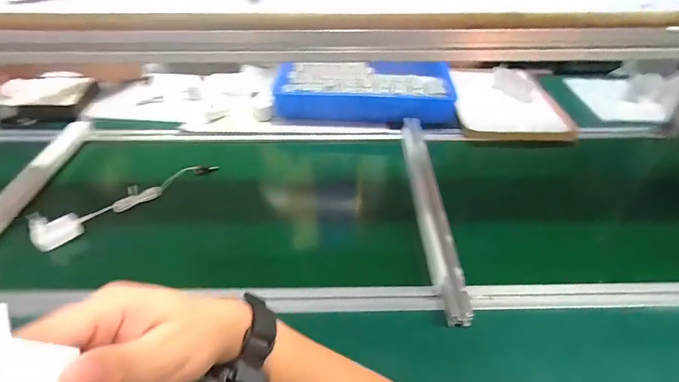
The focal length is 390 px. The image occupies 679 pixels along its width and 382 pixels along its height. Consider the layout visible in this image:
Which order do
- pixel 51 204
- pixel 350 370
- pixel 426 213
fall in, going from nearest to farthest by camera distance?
pixel 350 370, pixel 426 213, pixel 51 204

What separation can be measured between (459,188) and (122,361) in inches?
44.62

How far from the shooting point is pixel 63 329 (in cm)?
21.0

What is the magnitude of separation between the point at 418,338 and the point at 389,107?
0.56 metres

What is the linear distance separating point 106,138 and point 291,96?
1.360 ft

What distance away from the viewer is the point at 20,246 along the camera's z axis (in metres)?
0.67

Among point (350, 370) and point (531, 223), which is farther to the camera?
point (531, 223)

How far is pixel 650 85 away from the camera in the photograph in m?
1.02

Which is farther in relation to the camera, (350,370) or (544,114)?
(544,114)

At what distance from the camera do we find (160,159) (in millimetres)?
899

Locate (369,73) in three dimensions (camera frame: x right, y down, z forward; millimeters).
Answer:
(79, -310, 1027)

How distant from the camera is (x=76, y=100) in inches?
35.05

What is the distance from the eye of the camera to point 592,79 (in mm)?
1208

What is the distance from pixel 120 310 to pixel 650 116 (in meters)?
1.26

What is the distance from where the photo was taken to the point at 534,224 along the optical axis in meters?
1.07

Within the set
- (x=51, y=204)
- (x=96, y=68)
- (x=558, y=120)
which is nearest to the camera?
(x=51, y=204)

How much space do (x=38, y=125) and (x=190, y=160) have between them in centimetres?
35.7

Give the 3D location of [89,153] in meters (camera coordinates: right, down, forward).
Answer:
(-0.525, -0.078, 0.819)

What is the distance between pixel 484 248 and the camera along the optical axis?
47.59 inches

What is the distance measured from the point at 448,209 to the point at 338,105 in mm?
558

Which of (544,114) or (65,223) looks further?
(544,114)

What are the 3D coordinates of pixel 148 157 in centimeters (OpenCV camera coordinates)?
(-43.5, -7.7, 88.5)

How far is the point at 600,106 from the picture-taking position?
121.3cm
